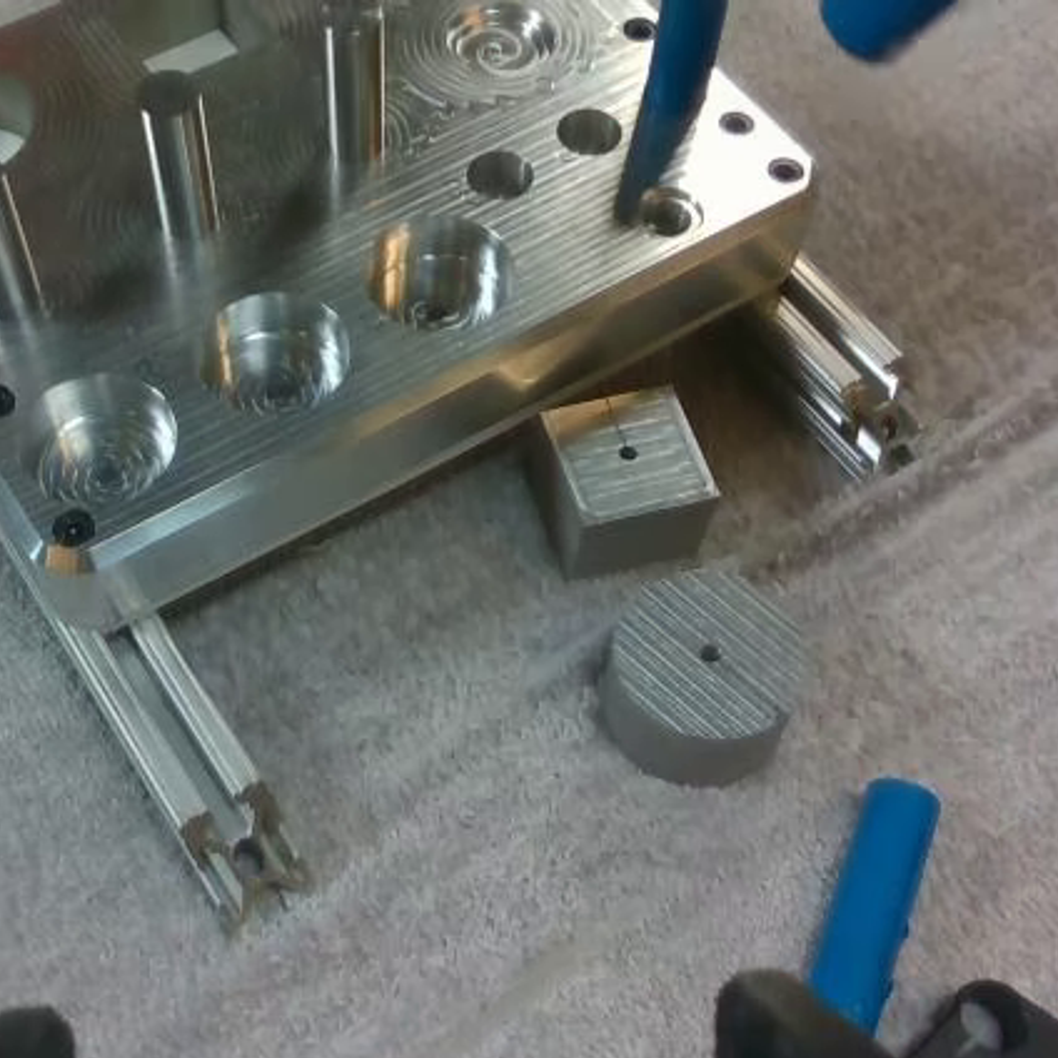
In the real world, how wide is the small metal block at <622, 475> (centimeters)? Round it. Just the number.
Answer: 5
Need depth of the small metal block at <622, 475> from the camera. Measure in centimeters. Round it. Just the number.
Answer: 41
